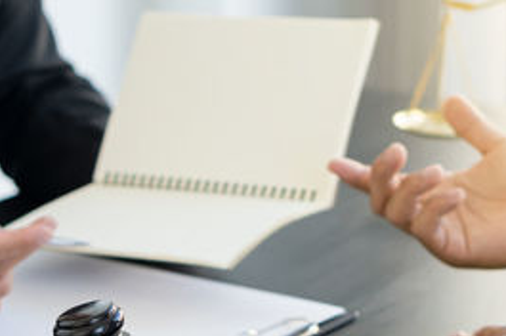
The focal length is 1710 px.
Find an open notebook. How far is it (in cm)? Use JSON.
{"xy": [220, 136], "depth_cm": 123.6}
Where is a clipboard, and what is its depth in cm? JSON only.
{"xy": [153, 319], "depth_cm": 108.1}
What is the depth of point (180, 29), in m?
1.298
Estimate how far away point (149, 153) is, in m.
1.259
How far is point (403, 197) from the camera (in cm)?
110.4
